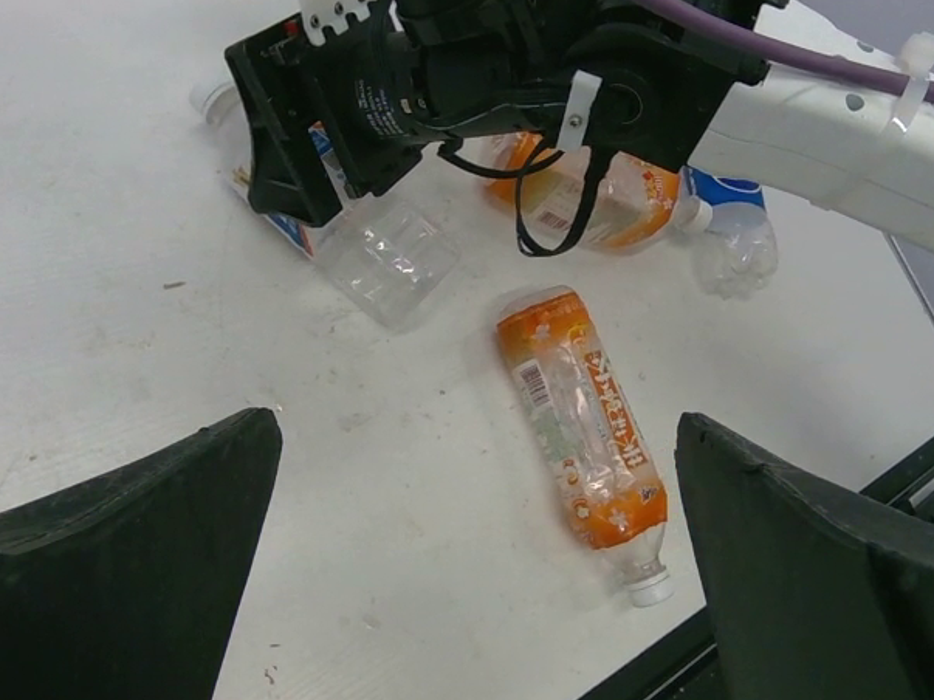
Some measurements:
Q1. Describe the slim orange bottle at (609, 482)'s position with the gripper's fingertips as the reference point: three values x, y, z in mm, camera axes x right, y down, z forward.
A1. (80, 74, 302)

